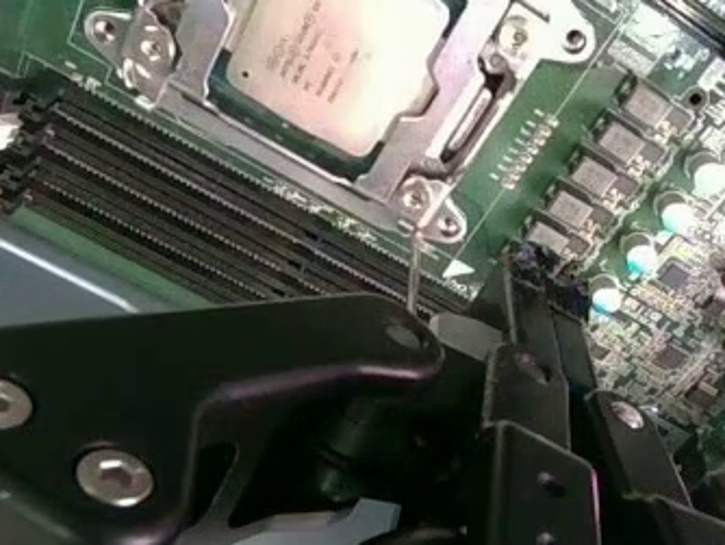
Give the depth of the cpu cover @ [472, 81] relative to the camera. Measure in millimeters.
200
Guess how far the spot at [163, 268] is from the lens. Measure in millimeters.
244
Looking at this photo, what's the depth of the spot at [602, 476], in millimeters?
107
Report the depth value at the spot at [550, 387]. Measure in millimeters.
119
Has the spot at [85, 146] got more than 400 mm of space between it and the camera?
No
Tell me the distance from the camera to the spot at [222, 100]. Measure in millimeters.
215
How far away from the viewer does the spot at [272, 530] sit, in millimeters?
104
What's the z-distance of the spot at [678, 185] from the camera, in millimeters?
211
